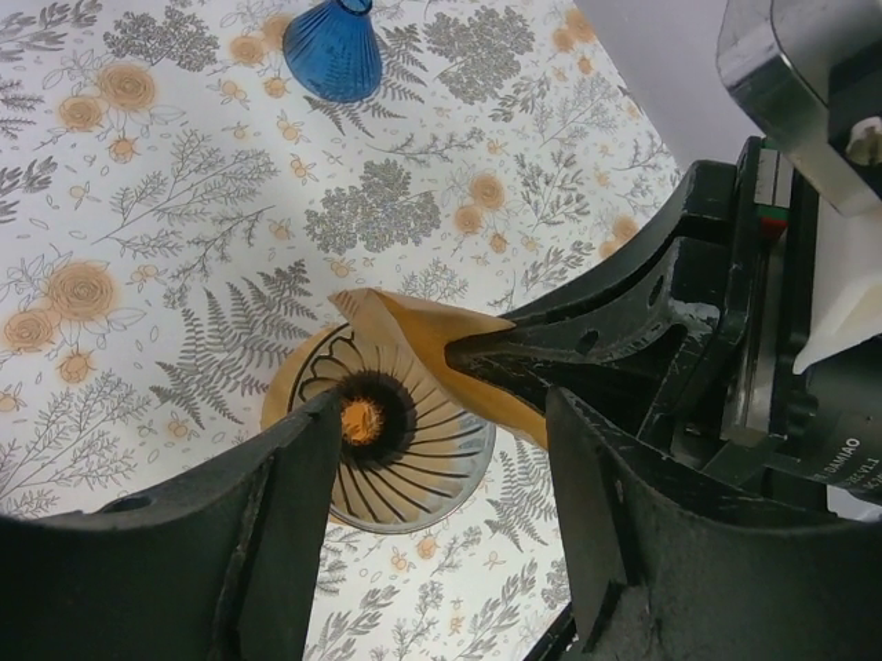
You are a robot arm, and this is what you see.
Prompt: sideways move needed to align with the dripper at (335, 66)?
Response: Left 0.10 metres

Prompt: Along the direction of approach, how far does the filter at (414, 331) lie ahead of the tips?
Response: 0.06 metres

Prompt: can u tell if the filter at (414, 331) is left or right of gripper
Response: Left

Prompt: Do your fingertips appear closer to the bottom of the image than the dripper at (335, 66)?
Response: Yes

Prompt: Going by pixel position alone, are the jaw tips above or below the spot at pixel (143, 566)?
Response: Above

